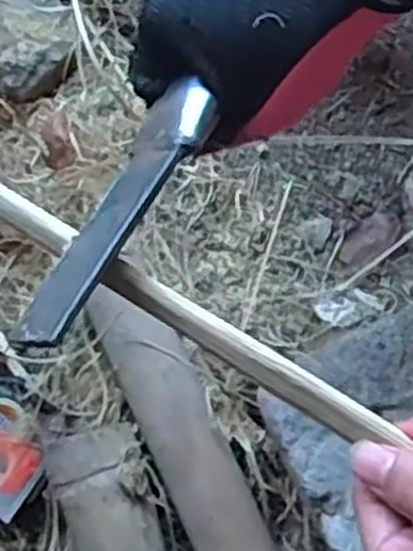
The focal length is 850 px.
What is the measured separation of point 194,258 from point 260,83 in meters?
0.26

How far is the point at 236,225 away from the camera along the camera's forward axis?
59.2 centimetres

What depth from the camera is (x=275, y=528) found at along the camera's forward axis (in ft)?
1.81

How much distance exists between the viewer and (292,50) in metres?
0.33

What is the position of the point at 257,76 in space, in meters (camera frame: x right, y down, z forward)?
(0.021, -0.080, 0.336)

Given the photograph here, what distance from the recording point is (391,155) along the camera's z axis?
23.23 inches

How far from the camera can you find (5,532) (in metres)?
0.58

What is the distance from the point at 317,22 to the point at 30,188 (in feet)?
1.01

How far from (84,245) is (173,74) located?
8.2 cm

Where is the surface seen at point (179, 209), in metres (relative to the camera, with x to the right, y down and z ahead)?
(-0.018, -0.046, 0.586)

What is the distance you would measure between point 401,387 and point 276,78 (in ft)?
0.68

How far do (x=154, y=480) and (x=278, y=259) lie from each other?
16.5 centimetres

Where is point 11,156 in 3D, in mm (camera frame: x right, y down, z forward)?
(-131, -81, 580)

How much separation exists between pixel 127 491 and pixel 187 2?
31.2 cm

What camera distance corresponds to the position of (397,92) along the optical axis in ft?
1.96

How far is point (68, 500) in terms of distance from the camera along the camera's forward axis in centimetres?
53.4

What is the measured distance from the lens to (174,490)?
54.4cm

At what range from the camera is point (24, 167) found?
22.89 inches
